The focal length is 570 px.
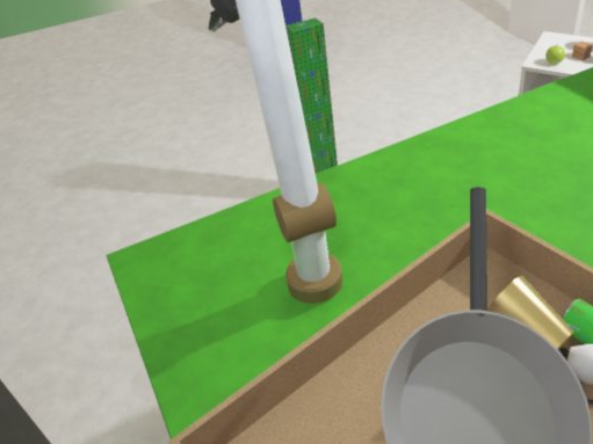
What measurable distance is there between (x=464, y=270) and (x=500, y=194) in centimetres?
22.7

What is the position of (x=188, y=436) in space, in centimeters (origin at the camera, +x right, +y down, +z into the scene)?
(-12.8, 25.9, 71.9)

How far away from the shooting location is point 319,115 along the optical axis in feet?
7.289

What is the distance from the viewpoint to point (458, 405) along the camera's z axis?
675 mm

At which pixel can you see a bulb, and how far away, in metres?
(590, 363), 0.729 metres

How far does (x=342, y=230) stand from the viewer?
1.068 m

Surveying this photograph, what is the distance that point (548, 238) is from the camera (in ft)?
3.216

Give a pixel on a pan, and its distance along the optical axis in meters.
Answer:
(486, 413), 0.670 meters

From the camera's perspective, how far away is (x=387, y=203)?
1110 millimetres

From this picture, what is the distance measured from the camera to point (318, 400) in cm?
80.6

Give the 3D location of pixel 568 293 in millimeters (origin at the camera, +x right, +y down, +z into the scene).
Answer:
(431, 115, 875)

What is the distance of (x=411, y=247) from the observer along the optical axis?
1.010 m

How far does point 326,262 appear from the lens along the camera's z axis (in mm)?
925

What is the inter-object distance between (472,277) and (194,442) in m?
0.401
